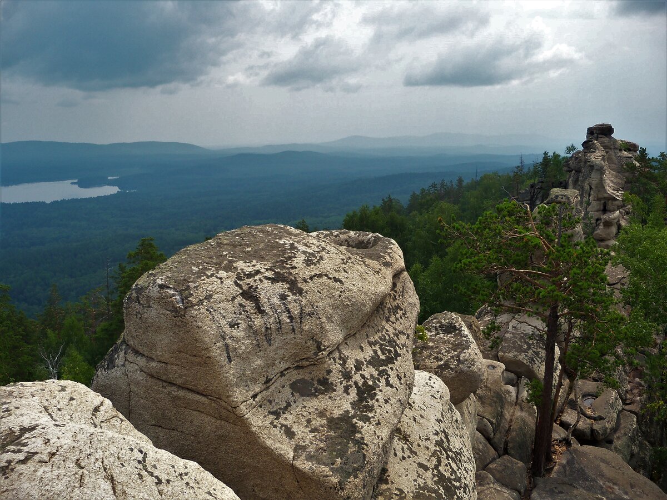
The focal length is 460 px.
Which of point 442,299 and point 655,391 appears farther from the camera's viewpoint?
point 442,299

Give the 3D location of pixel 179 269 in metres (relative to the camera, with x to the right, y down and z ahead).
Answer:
(-2.61, 0.33, 7.82)

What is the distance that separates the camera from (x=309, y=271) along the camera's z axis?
8.68m

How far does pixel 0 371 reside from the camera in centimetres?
4066

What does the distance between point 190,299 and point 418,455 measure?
6129 mm

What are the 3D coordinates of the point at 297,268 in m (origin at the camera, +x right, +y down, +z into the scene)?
(-0.68, 0.34, 8.59)

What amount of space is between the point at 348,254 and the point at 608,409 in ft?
61.5

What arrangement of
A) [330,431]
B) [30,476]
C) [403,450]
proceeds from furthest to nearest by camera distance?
1. [403,450]
2. [330,431]
3. [30,476]

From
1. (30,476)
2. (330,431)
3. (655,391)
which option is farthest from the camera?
(655,391)

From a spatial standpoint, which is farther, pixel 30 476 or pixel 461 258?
pixel 461 258

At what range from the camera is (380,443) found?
320 inches

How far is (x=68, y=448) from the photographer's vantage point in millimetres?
5266

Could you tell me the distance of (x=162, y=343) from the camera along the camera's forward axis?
761cm

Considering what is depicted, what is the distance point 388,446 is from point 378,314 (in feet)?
9.12

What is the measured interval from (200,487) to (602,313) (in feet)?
48.3

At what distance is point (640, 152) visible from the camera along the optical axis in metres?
60.3

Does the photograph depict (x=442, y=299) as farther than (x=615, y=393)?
Yes

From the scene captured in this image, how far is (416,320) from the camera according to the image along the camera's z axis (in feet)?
37.9

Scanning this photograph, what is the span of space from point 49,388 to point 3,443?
154 centimetres

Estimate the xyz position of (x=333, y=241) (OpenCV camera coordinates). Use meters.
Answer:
(-0.01, -0.22, 12.38)

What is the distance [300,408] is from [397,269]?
4.50m

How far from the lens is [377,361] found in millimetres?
9398

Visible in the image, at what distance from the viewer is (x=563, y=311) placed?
20125mm
